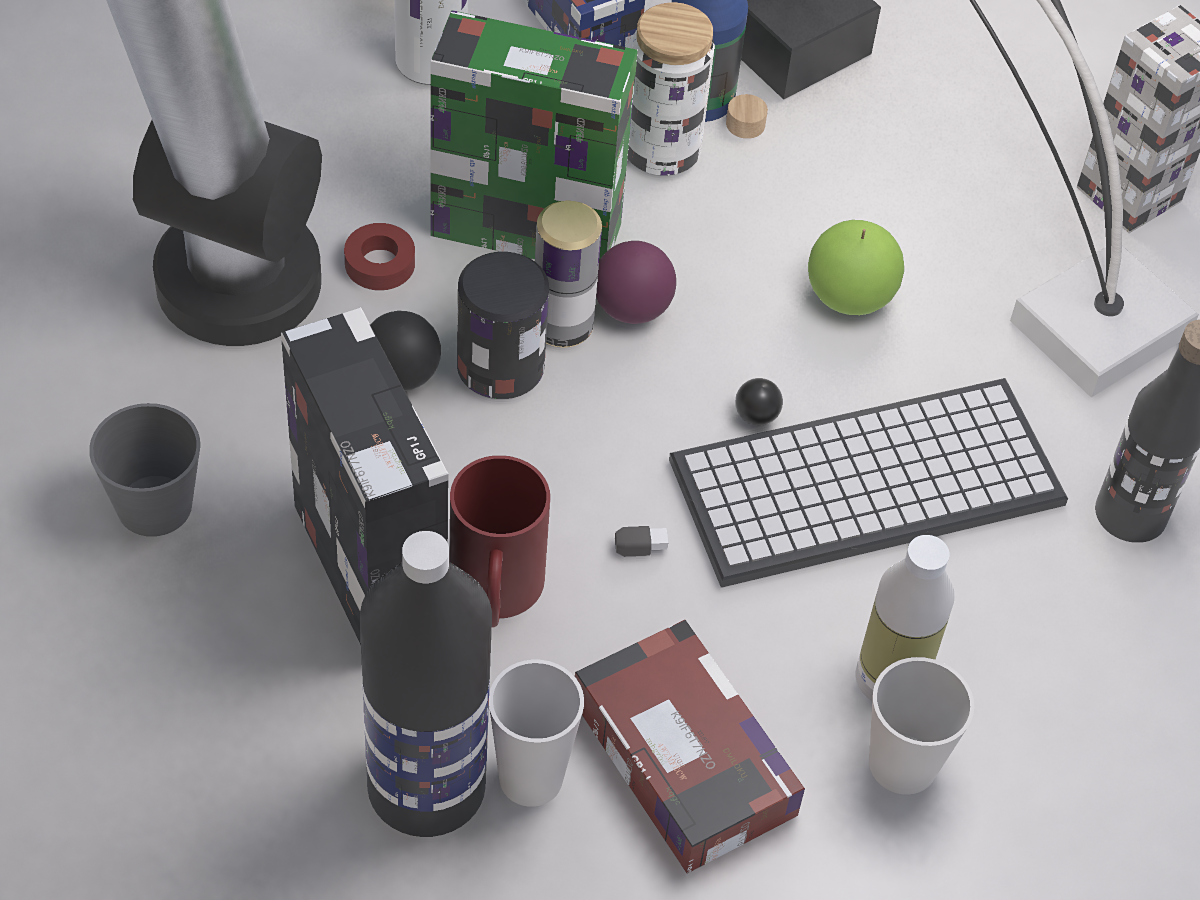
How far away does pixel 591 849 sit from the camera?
175.1cm

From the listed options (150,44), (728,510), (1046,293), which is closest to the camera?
(150,44)

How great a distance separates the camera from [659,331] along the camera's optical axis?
2046mm

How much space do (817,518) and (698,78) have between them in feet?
1.35

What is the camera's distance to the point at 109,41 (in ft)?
7.27

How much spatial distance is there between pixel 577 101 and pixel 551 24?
1.120ft

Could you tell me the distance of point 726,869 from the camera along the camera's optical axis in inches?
68.79

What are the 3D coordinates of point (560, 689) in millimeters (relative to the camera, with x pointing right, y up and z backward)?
(-29, -173, -1723)

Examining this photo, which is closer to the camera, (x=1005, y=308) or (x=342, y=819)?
(x=342, y=819)

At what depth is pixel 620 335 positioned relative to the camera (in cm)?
204.1

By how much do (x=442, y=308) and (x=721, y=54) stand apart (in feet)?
1.14

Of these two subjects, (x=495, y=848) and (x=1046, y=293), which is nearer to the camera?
(x=495, y=848)

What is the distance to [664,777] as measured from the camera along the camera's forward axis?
1740 mm

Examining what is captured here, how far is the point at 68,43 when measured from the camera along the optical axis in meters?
2.21

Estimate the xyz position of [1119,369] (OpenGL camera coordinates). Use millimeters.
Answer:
(441, 68, -2023)

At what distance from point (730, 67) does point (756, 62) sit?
0.08 metres

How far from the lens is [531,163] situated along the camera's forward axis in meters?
1.99
